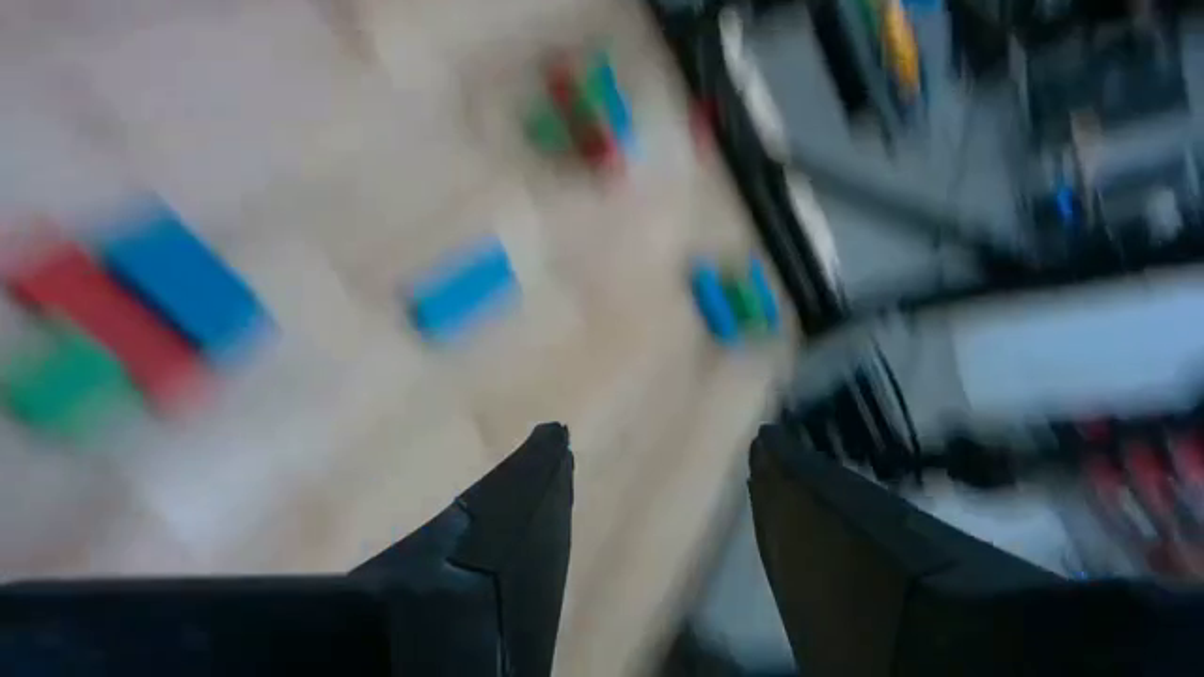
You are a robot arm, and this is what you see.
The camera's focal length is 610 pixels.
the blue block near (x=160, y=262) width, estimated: 3.2cm
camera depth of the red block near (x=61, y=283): 22.3cm
